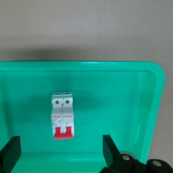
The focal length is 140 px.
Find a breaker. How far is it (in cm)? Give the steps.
Pixel: (62, 115)
Edge pixels: (51, 115), (73, 115)
Size in the image = 73 - 51 = 22 px
Actual size ≈ 3.7 cm
Depth = focal length * actual size / size in the image = 140 * 3.7 / 22 = 23.5 cm
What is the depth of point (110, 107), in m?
0.294
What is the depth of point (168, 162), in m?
0.349
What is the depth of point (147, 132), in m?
0.285
